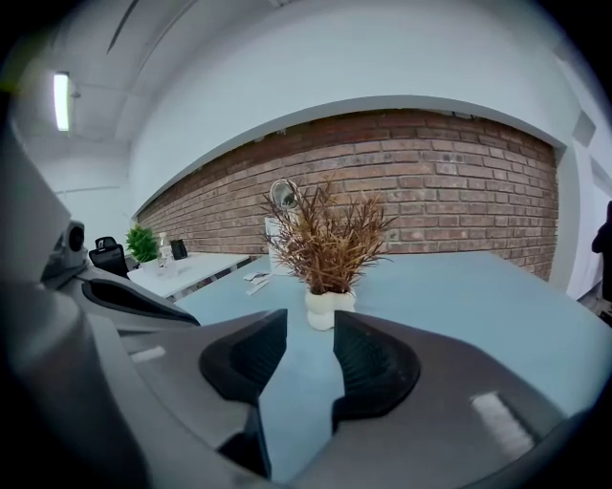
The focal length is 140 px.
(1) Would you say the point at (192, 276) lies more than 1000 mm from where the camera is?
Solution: no
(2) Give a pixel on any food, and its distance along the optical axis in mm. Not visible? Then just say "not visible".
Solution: not visible
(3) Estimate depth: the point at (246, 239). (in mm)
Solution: 893 mm
